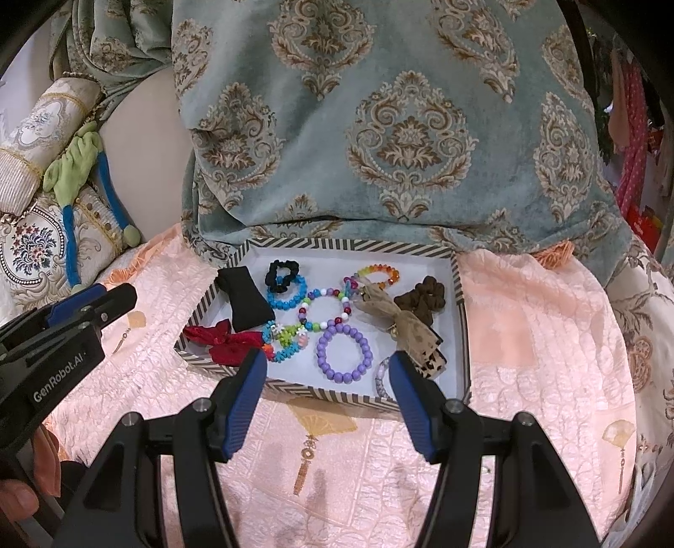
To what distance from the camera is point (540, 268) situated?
267 millimetres

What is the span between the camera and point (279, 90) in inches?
13.33

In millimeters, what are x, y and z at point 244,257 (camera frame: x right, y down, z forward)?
(-134, -49, 406)

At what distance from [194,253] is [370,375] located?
449 mm

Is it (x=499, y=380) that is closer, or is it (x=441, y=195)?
(x=499, y=380)

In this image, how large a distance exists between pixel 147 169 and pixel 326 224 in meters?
0.56

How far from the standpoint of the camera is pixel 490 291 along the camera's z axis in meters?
0.31

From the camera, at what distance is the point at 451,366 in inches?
9.57

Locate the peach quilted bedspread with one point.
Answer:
(543,371)

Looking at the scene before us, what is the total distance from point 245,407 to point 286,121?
0.44m

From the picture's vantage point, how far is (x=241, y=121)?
37.9 cm

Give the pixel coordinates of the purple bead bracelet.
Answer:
[345,353]

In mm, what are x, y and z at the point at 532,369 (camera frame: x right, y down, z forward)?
(234, 93, 212)

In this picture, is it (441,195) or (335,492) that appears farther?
(441,195)

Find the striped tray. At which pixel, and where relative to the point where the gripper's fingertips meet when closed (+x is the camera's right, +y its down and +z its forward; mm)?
[461, 312], offset (152, -9, 132)

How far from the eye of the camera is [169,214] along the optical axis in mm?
620

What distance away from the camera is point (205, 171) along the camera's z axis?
1.292 feet

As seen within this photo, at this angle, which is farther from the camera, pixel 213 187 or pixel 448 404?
pixel 213 187

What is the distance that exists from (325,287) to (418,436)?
28.9cm

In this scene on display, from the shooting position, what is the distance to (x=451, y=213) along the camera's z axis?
356mm
